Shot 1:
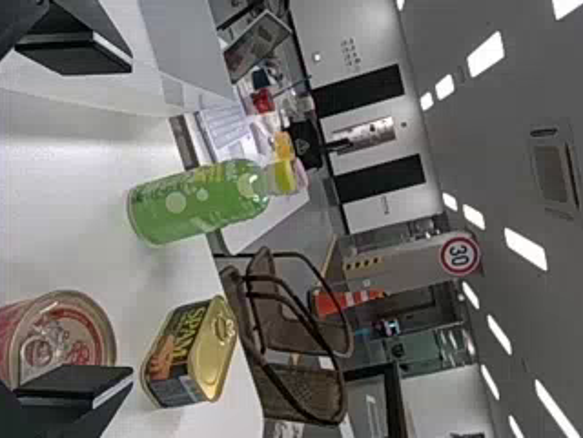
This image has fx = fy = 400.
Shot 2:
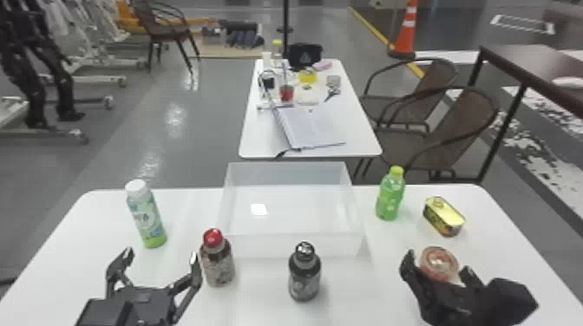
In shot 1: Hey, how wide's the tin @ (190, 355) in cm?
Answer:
7.1 cm
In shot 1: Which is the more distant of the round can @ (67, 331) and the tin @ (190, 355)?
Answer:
the tin
